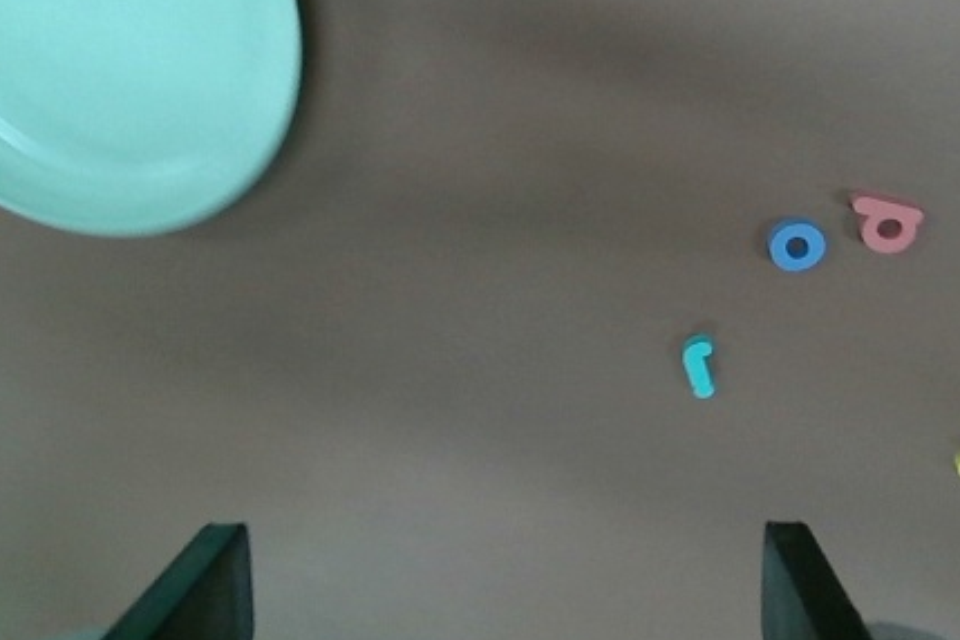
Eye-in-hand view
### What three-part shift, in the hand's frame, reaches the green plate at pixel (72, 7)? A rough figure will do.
Left 20 cm / up 13 cm / forward 22 cm.

